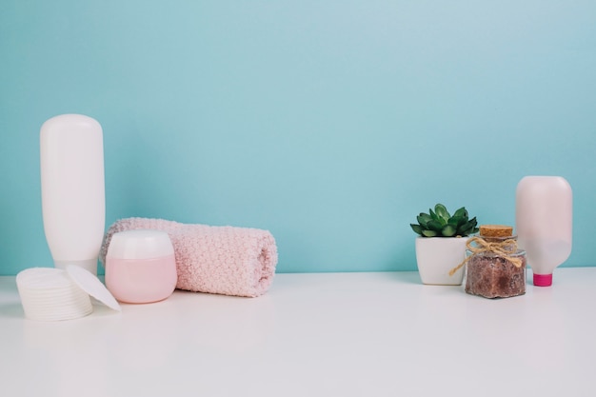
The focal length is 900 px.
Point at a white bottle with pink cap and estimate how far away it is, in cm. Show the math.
Pixel: (544, 224)
Edges: (543, 176), (546, 286)
Size in the image = sqrt((546 - 543)**2 + (286 - 176)**2) = 110 px
Actual size ~ 9.9 cm
Depth = focal length * actual size / size in the image = 900 * 9.9 / 110 = 81.0 cm
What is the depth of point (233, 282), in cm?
79.4
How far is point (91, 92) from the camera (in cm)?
89.3
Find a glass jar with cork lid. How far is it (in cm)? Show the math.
Pixel: (495, 264)
Edges: (491, 225), (498, 297)
Size in the image = sqrt((498 - 491)**2 + (297 - 225)**2) = 72 px
Actual size ~ 6.3 cm
Depth = focal length * actual size / size in the image = 900 * 6.3 / 72 = 78.8 cm
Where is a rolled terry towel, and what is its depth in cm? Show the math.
Pixel: (212, 256)
Edges: (108, 229), (273, 271)
Size in the image = sqrt((273 - 108)**2 + (271 - 229)**2) = 170 px
Actual size ~ 15.2 cm
Depth = focal length * actual size / size in the image = 900 * 15.2 / 170 = 80.5 cm
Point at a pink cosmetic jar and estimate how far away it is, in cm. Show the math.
Pixel: (141, 267)
Edges: (138, 230), (143, 303)
Size in the image = sqrt((143 - 138)**2 + (303 - 230)**2) = 73 px
Actual size ~ 6.2 cm
Depth = focal length * actual size / size in the image = 900 * 6.2 / 73 = 76.4 cm
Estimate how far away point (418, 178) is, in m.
0.905
